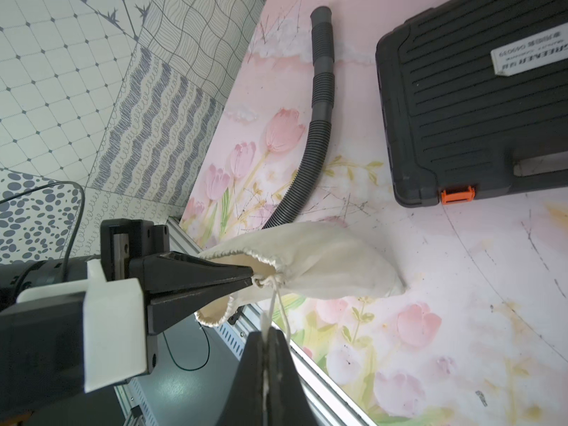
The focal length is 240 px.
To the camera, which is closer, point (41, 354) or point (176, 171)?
point (41, 354)

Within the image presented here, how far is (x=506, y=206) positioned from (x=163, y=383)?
881 millimetres

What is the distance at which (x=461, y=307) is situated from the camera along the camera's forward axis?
0.380 metres

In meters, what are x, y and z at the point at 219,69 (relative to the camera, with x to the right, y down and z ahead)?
(-0.203, -0.416, 0.715)

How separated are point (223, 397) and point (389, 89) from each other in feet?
2.284

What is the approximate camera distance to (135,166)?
2.088 ft

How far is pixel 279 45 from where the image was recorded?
0.633 metres

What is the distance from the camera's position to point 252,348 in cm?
8.2

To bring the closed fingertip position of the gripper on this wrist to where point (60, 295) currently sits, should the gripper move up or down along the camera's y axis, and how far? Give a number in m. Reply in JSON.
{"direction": "up", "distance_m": 0.017}

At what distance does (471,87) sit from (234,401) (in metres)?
0.434

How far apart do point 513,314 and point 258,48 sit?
75.6cm

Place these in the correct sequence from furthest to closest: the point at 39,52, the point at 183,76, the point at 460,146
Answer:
the point at 183,76 > the point at 39,52 > the point at 460,146

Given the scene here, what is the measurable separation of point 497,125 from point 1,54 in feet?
2.610

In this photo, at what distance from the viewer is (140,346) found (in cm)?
9.3

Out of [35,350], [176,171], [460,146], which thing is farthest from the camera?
[176,171]

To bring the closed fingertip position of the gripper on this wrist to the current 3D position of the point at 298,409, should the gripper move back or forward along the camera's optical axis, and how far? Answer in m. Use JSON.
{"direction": "back", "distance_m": 0.035}

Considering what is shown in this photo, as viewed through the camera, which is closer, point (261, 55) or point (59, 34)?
point (59, 34)

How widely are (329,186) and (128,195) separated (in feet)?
1.850

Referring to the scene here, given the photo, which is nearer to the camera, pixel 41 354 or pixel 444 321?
pixel 41 354

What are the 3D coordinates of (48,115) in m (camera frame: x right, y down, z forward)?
(-0.501, -0.192, 0.457)

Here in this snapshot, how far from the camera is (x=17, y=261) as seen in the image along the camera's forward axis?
515 millimetres

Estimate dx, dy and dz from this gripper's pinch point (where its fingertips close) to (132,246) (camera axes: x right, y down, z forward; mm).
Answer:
(-105, -25, 73)

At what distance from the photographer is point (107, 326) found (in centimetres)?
8.5

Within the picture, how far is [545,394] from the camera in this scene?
0.331 meters

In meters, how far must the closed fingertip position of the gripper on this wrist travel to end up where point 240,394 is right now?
0.032

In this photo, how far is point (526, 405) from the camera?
33.6 cm

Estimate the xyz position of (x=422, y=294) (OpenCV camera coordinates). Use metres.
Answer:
(0.219, 0.120, 0.405)
